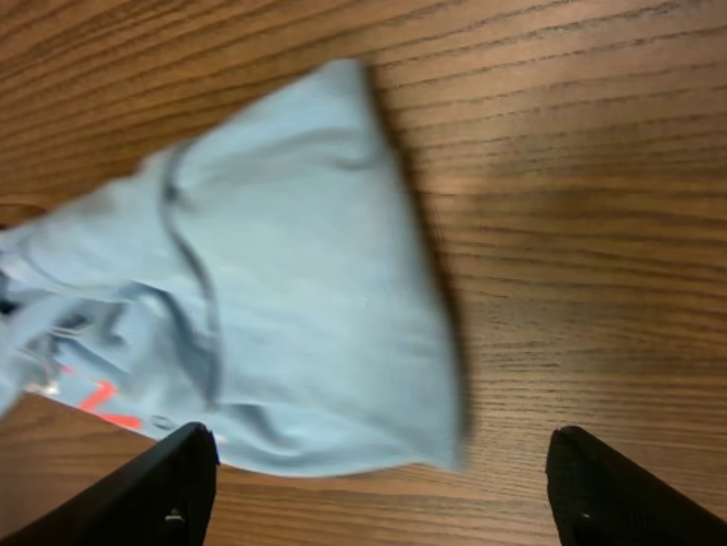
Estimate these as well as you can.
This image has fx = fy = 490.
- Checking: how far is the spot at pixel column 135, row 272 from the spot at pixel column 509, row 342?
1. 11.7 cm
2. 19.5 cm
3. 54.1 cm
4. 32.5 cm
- 2
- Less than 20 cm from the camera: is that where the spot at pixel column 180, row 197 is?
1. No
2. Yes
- 1
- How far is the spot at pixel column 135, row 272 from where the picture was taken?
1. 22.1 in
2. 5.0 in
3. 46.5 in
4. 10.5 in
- 4
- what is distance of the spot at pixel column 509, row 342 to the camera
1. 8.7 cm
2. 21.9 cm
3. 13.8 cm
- 2
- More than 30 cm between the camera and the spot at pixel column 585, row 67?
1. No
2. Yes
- 1
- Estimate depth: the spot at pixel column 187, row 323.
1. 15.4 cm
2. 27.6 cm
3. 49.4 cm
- 2
